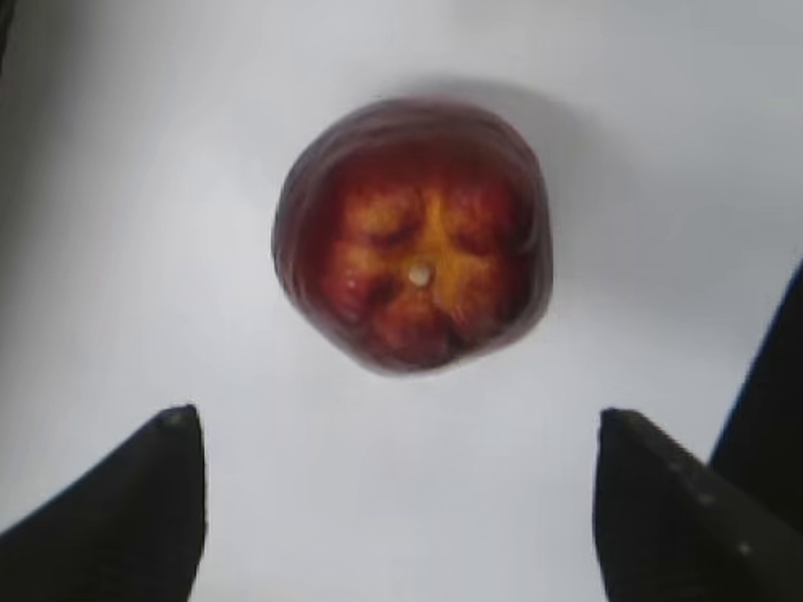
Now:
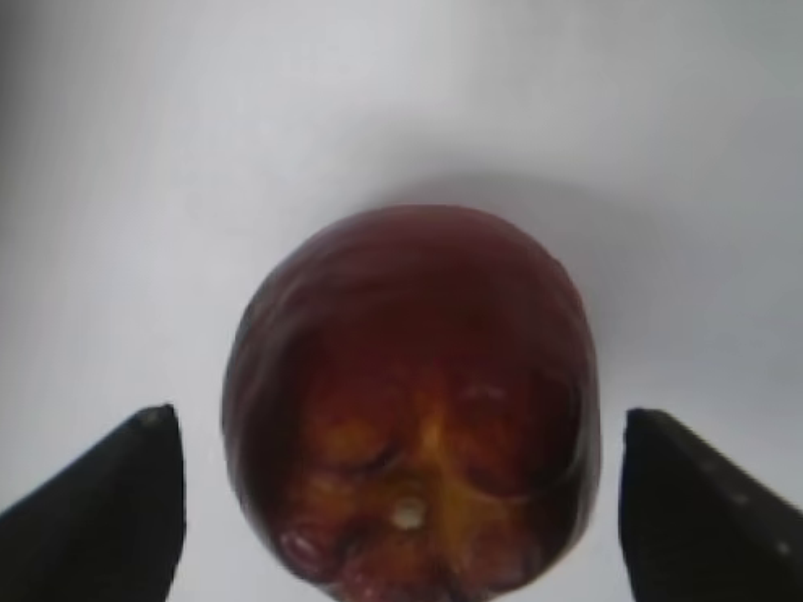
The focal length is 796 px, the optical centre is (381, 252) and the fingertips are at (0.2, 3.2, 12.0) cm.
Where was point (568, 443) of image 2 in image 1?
[526, 225]
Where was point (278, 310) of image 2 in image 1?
[319, 157]
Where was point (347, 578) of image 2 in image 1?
[376, 323]
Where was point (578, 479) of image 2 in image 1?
[534, 257]
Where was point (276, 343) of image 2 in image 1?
[320, 173]
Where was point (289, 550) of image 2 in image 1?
[336, 301]
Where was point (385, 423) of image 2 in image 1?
[403, 207]
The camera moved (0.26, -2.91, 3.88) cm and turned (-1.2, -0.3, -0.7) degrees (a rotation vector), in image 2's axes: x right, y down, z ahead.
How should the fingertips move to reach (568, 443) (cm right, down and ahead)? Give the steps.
Same point in image 1: (526, 225)
Lens distortion: small
With the camera's turn undone = (526, 225) rotated by (1.2, 0.3, 0.7) degrees = (531, 210)
Disparity in y = 210 - 443 = -233 px
Pixels from centre = 210 - 252 = -42 px
Depth = (focal length * move down - pixels from centre * move ahead) / disparity = (796 * (-2.91) - (-42) * 3.88) / (-233) = (-2316.36 - (-162.96)) / (-233) = -2153.4 / (-233) = 9.2 cm
Right of the camera = (x - centre x) * depth / focal length = (568 - 381) * 9.2 / 796 = 2.2 cm
Down from the camera = (y - centre y) * depth / focal length = (443 - 252) * 9.2 / 796 = 2.2 cm
Offset = (right, down, depth) - fingertips = (2.2, 2.2, 9.2) - (0.2, 3.2, 12.0) = (2.0, -1.0, -2.8) cm
Would closing now pinch that exact spot? no
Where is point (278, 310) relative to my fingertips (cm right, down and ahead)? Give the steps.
Same point in image 1: (319, 157)
Lens distortion: small
With the camera's turn undone = (319, 157) rotated by (1.2, 0.3, 0.7) degrees = (324, 139)
Disparity in y = 139 - 310 = -171 px
Pixels from centre = 139 - 252 = -113 px
Depth = (focal length * move down - pixels from centre * move ahead) / disparity = (796 * (-2.91) - (-113) * 3.88) / (-171) = (-2316.36 - (-438.44)) / (-171) = -1877.92 / (-171) = 11.0 cm
Right of the camera = (x - centre x) * depth / focal length = (278 - 381) * 11.0 / 796 = -1.4 cm
Down from the camera = (y - centre y) * depth / focal length = (310 - 252) * 11.0 / 796 = 0.8 cm
Offset = (right, down, depth) - fingertips = (-1.4, 0.8, 11.0) - (0.2, 3.2, 12.0) = (-1.6, -2.4, -1.0) cm
Would closing now pinch that exact spot? no
